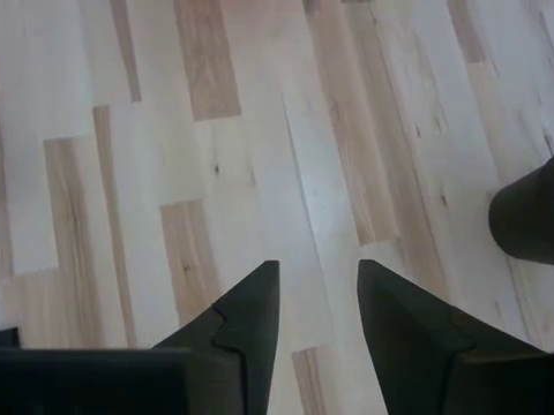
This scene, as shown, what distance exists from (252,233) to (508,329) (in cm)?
28.0

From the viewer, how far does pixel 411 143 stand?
39.3 centimetres

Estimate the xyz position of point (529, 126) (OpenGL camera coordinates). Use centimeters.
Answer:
(29.1, 9.4, -42.3)

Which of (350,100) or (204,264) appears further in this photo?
(350,100)

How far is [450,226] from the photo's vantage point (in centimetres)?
38.4

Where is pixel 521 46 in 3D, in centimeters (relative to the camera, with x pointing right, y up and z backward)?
(29.4, 19.4, -44.2)

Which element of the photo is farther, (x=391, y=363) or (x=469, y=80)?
(x=469, y=80)

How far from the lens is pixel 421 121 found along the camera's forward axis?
40.0 cm

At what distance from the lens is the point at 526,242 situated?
1.132 ft

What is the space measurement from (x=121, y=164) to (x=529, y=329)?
435mm

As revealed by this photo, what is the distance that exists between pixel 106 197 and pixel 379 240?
25.6cm

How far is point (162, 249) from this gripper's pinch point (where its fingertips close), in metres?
0.249

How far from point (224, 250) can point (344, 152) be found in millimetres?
154

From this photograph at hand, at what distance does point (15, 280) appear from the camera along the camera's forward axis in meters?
0.306

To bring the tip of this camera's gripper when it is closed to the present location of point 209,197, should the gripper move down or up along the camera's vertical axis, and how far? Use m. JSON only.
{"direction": "up", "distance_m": 0.028}

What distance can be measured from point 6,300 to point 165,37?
27.1 cm

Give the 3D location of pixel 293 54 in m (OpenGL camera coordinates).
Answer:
(0.018, 0.158, -0.387)

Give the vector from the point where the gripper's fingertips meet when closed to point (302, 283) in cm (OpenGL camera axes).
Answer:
(1.1, -5.1, -23.8)

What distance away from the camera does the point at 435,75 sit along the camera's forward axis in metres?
0.413

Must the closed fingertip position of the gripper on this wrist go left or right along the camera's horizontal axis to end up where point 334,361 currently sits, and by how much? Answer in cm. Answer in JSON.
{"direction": "right", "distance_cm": 3.9}

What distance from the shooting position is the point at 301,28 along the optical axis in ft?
1.294

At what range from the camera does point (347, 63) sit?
39.7 cm

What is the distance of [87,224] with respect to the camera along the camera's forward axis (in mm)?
323

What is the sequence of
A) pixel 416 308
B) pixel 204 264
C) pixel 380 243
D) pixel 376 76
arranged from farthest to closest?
pixel 376 76 > pixel 380 243 > pixel 204 264 > pixel 416 308

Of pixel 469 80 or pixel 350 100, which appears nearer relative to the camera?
pixel 350 100

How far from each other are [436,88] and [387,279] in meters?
0.385

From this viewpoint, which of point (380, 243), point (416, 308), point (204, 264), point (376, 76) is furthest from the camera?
point (376, 76)
